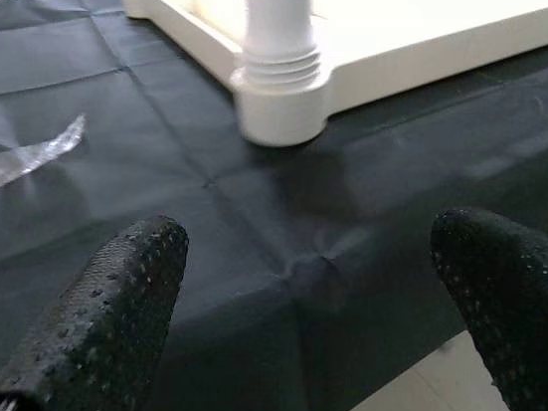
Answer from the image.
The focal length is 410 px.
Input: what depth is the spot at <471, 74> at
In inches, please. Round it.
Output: 11 inches
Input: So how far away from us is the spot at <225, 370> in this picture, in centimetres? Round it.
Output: 15 centimetres
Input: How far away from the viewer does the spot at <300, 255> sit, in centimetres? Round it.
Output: 17 centimetres
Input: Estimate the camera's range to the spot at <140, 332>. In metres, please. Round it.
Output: 0.07 metres
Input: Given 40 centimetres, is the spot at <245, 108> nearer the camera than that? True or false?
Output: True
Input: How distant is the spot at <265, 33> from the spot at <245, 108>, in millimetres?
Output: 42 millimetres
